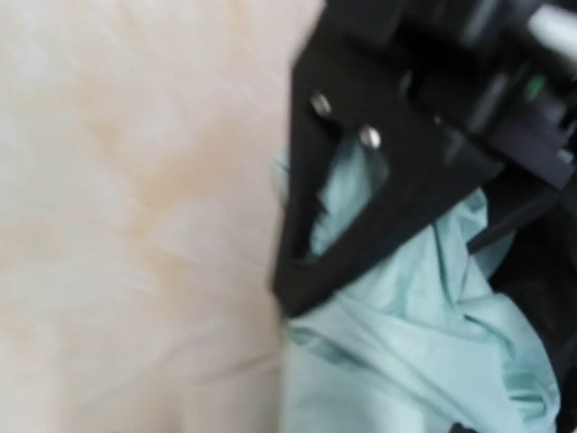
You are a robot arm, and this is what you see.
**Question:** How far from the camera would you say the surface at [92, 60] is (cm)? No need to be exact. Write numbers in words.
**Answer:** Sixteen centimetres.

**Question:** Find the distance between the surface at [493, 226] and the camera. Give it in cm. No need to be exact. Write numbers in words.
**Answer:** Thirteen centimetres.

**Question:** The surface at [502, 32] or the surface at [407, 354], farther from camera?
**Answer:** The surface at [407, 354].

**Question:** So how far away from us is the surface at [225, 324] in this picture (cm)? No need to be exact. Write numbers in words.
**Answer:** Sixteen centimetres.

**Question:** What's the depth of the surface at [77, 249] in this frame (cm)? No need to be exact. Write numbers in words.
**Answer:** Fourteen centimetres.

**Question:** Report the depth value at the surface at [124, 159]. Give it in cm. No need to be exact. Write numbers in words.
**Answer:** Sixteen centimetres.

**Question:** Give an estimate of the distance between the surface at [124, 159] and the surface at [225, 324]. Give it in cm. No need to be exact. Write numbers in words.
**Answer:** Seven centimetres.

